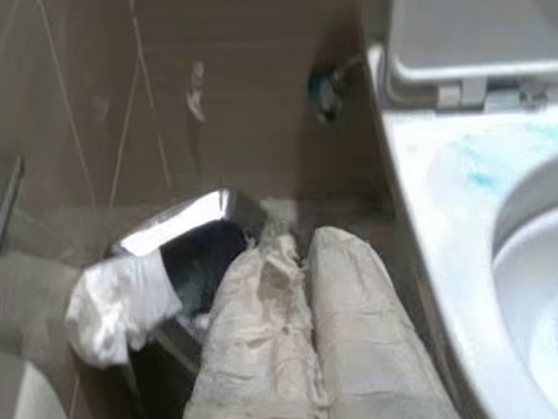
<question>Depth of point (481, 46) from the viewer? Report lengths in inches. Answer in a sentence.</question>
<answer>The depth of point (481, 46) is 32.1in.</answer>
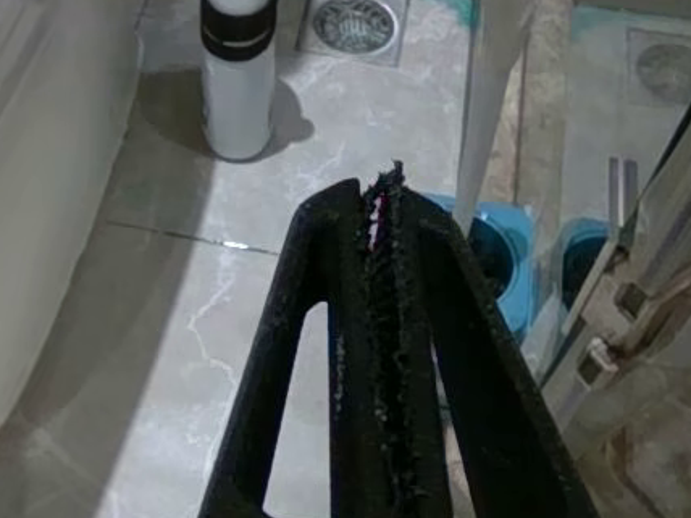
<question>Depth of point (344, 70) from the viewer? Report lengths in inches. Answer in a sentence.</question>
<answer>The depth of point (344, 70) is 37.8in.</answer>
